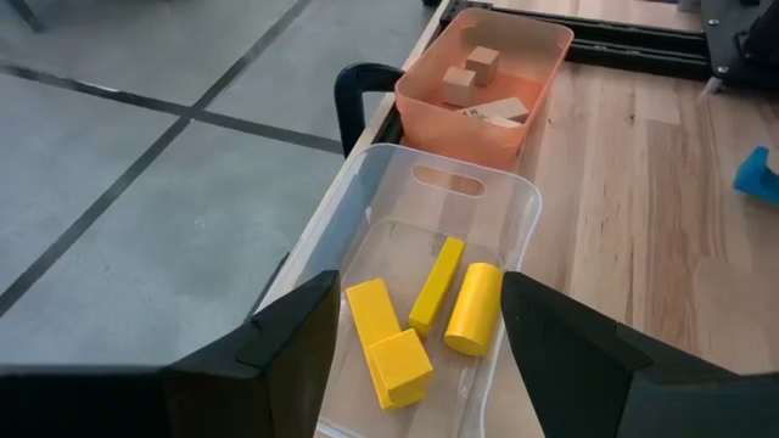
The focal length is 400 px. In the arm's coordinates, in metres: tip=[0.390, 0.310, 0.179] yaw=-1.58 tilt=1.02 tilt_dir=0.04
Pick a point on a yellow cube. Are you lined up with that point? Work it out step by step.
Yellow cube: at (402, 363)
Spot straight below the gripper: (432, 430)
Error right in the picture ≈ -0.016 m
Error up in the picture ≈ 0.031 m
Picture right, in the arm's axes = (cos(yaw), sin(yaw)) = (cos(-1.58), sin(-1.58)) = (-0.009, -1.000)
Picture up, in the arm's axes = (-sin(yaw), cos(yaw)) = (1.000, -0.009)
Move = error right * picture right + error up * picture up = -0.016 * (-0.009, -1.000) + 0.031 * (1.000, -0.009) = (0.031, 0.016) m
New position = tip + move = (0.390, 0.310) + (0.031, 0.016) = (0.421, 0.326) m
Length of the move = sqrt(0.031^2 + 0.016^2) = 0.035 m
Lined up (within 0.02 m)? 0.035 >= 0.02, so no
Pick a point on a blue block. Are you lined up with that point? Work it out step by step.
Blue block: at (756, 181)
Spot straight below the gripper: (432, 430)
Error right in the picture ≈ 0.296 m
Error up in the picture ≈ 0.189 m
Picture right, in the arm's axes = (cos(yaw), sin(yaw)) = (cos(-1.58), sin(-1.58)) = (-0.009, -1.000)
Picture up, in the arm's axes = (-sin(yaw), cos(yaw)) = (1.000, -0.009)
Move = error right * picture right + error up * picture up = 0.296 * (-0.009, -1.000) + 0.189 * (1.000, -0.009) = (0.186, -0.298) m
New position = tip + move = (0.390, 0.310) + (0.186, -0.298) = (0.576, 0.012) m
Length of the move = sqrt(0.186^2 + (-0.298)^2) = 0.351 m
Lined up (within 0.02 m)? 0.351 >= 0.02, so no
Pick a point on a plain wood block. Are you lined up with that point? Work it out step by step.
Plain wood block: at (458, 78)
Spot straight below the gripper: (432, 430)
Error right in the picture ≈ 0.050 m
Error up in the picture ≈ 0.344 m
Picture right, in the arm's axes = (cos(yaw), sin(yaw)) = (cos(-1.58), sin(-1.58)) = (-0.009, -1.000)
Picture up, in the arm's axes = (-sin(yaw), cos(yaw)) = (1.000, -0.009)
Move = error right * picture right + error up * picture up = 0.050 * (-0.009, -1.000) + 0.344 * (1.000, -0.009) = (0.344, -0.053) m
New position = tip + move = (0.390, 0.310) + (0.344, -0.053) = (0.734, 0.257) m
Length of the move = sqrt(0.344^2 + (-0.053)^2) = 0.348 m
Lined up (within 0.02 m)? 0.348 >= 0.02, so no
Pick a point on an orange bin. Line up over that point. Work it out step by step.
Orange bin: at (531, 41)
Spot straight below the gripper: (432, 430)
Error right in the picture ≈ 0.137 m
Error up in the picture ≈ 0.387 m
Picture right, in the arm's axes = (cos(yaw), sin(yaw)) = (cos(-1.58), sin(-1.58)) = (-0.009, -1.000)
Picture up, in the arm's axes = (-sin(yaw), cos(yaw)) = (1.000, -0.009)
Move = error right * picture right + error up * picture up = 0.137 * (-0.009, -1.000) + 0.387 * (1.000, -0.009) = (0.386, -0.140) m
New position = tip + move = (0.390, 0.310) + (0.386, -0.140) = (0.776, 0.170) m
Length of the move = sqrt(0.386^2 + (-0.140)^2) = 0.411 m
Already lined up (within 0.02 m)? 0.411 >= 0.02, so no
